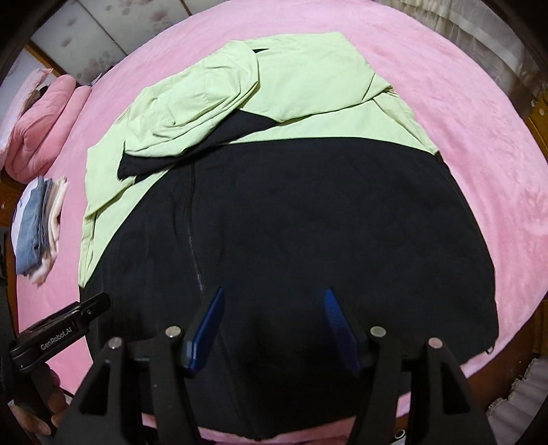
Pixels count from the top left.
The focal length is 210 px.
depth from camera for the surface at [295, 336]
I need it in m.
~0.162 meters
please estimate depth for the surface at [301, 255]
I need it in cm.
~17.6 centimeters
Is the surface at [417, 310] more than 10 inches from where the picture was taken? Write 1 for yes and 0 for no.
0
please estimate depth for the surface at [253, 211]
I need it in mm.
~195 millimeters
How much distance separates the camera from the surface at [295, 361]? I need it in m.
~0.156 meters
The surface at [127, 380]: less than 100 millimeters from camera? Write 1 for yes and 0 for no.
1
